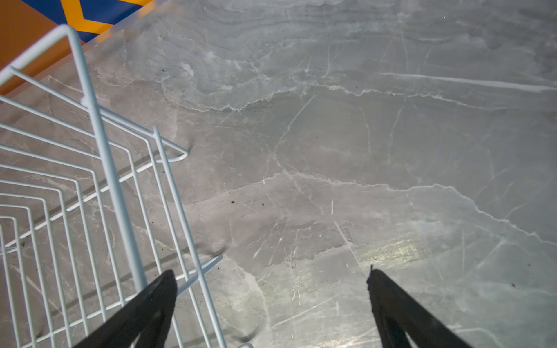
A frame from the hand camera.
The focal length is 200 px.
In the left-right direction, the dish rack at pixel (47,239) is displaced from the claw by 29 centimeters left.
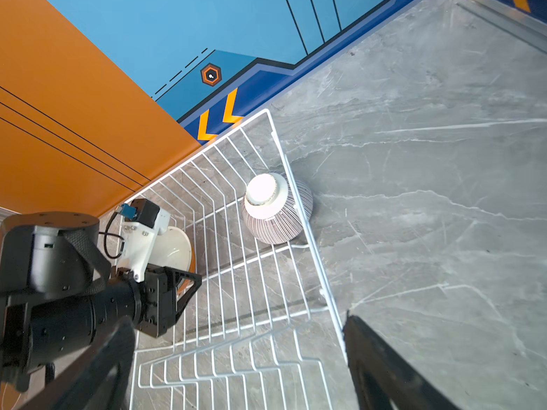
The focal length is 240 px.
In the left-right direction, the dish rack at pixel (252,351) is displaced from the claw by 2 centimeters right.
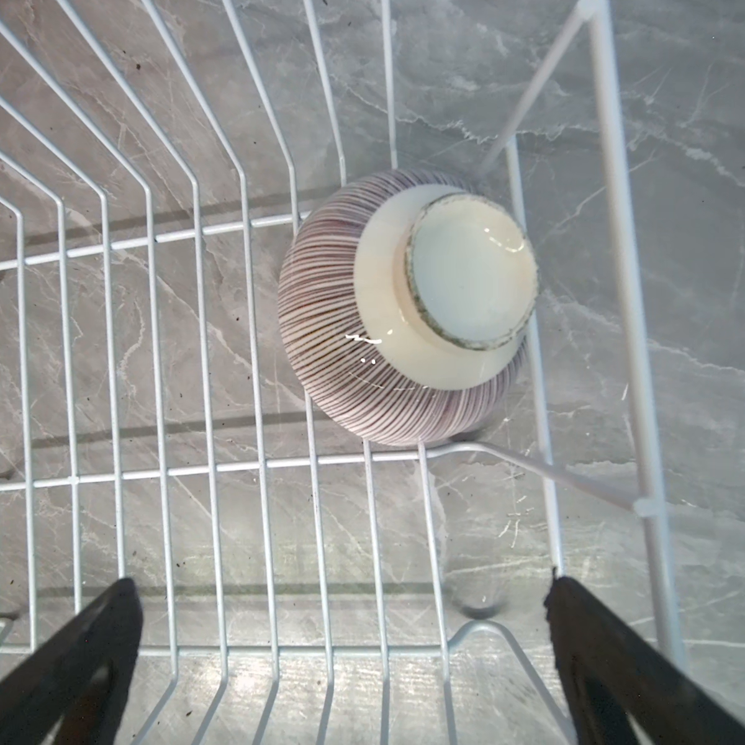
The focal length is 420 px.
In the left-right direction, the small white ribbed bowl at pixel (392,410) is displaced from the claw by 2 centimeters right.
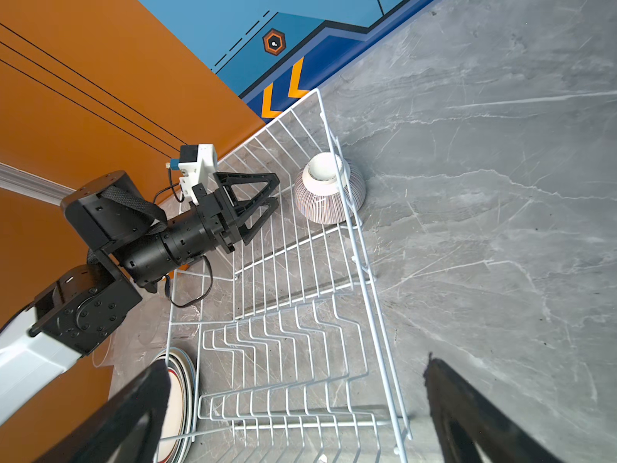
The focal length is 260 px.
In the left-right direction, the small white ribbed bowl at pixel (317,185) is displaced from the claw by 3 centimeters right.
